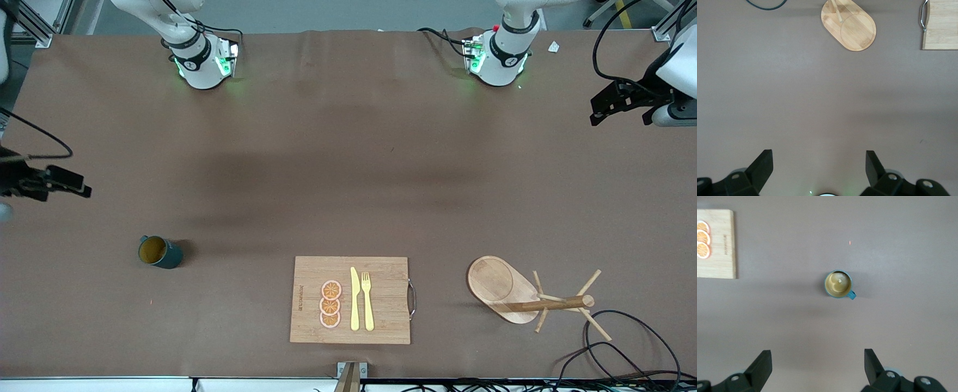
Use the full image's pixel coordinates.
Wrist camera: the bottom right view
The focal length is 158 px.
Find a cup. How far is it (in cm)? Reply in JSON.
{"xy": [839, 284], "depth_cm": 54.6}
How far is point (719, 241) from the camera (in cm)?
55.6
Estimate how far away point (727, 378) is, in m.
0.104
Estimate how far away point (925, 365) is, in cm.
55.6
